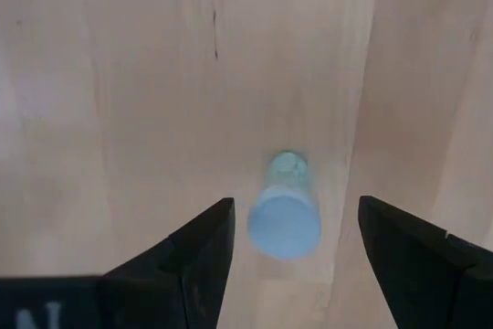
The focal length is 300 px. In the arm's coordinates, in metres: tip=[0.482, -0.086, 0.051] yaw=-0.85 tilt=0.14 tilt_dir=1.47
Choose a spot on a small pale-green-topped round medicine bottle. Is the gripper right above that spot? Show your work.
Small pale-green-topped round medicine bottle: at (285, 212)
Spot straight below the gripper: (297, 213)
Offset right in the image ≈ -0.004 m
Offset up in the image ≈ 0.003 m
Image right, in the arm's axes = (cos(yaw), sin(yaw)) = (cos(-0.85), sin(-0.85)) = (0.660, -0.751)
Image up, in the arm's axes = (-sin(yaw), cos(yaw)) = (0.751, 0.660)
Move = offset right × image right + offset up × image up = -0.004 × (0.660, -0.751) + 0.003 × (0.751, 0.660) = (0.000, 0.005) m
New position = tip + move = (0.482, -0.086) + (0.000, 0.005) = (0.482, -0.081) m
Length of the move = √(0.000² + 0.005²) = 0.005 m
Lined up (within 0.02 m)? 0.005 < 0.02, so yes
